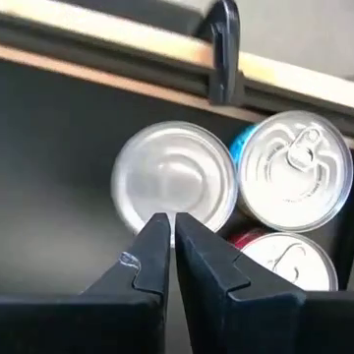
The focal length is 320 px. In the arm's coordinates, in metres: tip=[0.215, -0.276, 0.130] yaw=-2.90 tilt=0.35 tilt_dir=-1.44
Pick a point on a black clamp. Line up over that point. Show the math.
Black clamp: pixel (224, 49)
Going straight down, the gripper lands at: (154, 199)
Gap right in the picture: about 0.047 m
Gap up in the picture: about 0.108 m
Picture right, in the arm's axes = (cos(yaw), sin(yaw)) = (cos(-2.90), sin(-2.90)) = (-0.971, -0.239)
Picture up, in the arm's axes = (-sin(yaw), cos(yaw)) = (0.239, -0.971)
Move = gap right * picture right + gap up * picture up = 0.047 * (-0.971, -0.239) + 0.108 * (0.239, -0.971) = (-0.020, -0.116) m
New position = tip + move = (0.215, -0.276) + (-0.020, -0.116) = (0.195, -0.392) m
Distance to move = sqrt((-0.020)^2 + (-0.116)^2) = 0.118 m
Lined up before the move (within 0.02 m)? 0.118 >= 0.02, so no
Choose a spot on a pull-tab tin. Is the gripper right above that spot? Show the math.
Pull-tab tin: pixel (296, 170)
Going straight down, the gripper lands at: (154, 199)
Gap right in the picture: about 0.100 m
Gap up in the picture: about 0.023 m
Picture right, in the arm's axes = (cos(yaw), sin(yaw)) = (cos(-2.90), sin(-2.90)) = (-0.971, -0.239)
Picture up, in the arm's axes = (-sin(yaw), cos(yaw)) = (0.239, -0.971)
Move = gap right * picture right + gap up * picture up = 0.100 * (-0.971, -0.239) + 0.023 * (0.239, -0.971) = (-0.092, -0.046) m
New position = tip + move = (0.215, -0.276) + (-0.092, -0.046) = (0.123, -0.322) m
Distance to move = sqrt((-0.092)^2 + (-0.046)^2) = 0.103 m
Lined up (within 0.02 m)? 0.103 >= 0.02, so no
